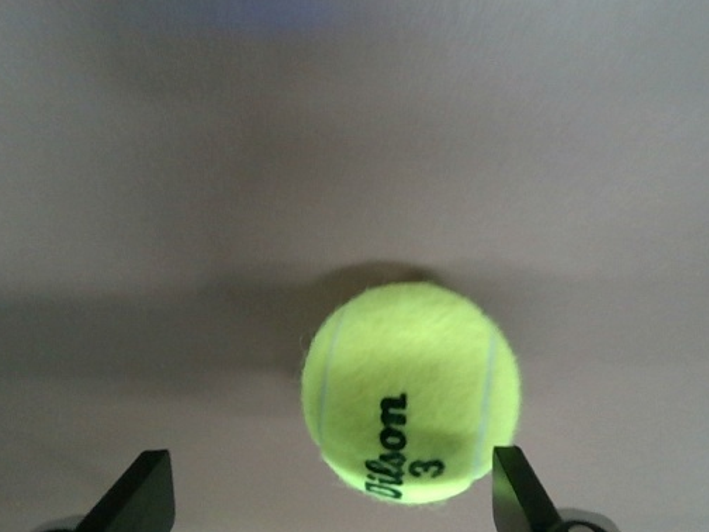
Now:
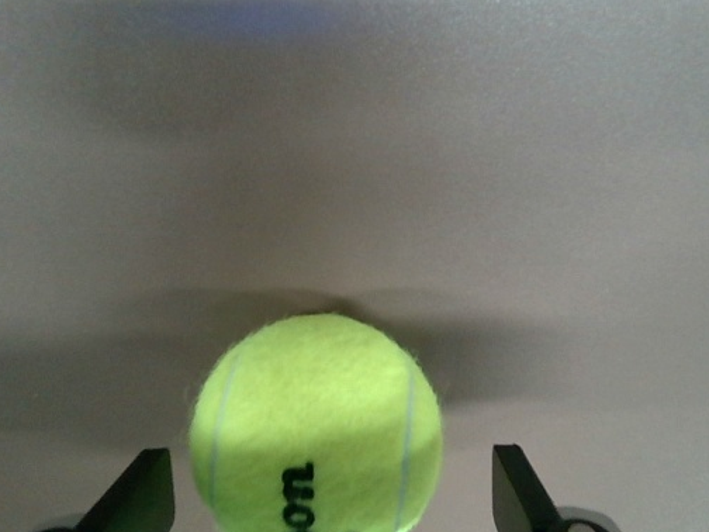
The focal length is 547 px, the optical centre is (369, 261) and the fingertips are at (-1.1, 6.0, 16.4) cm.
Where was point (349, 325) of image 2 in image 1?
[438, 289]
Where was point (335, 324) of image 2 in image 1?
[426, 287]
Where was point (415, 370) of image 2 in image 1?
[494, 329]
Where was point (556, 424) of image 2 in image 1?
[603, 375]
